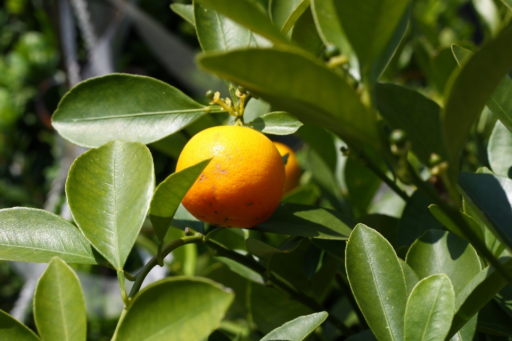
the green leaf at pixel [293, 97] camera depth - 202 millimetres
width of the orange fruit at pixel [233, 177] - 41 millimetres
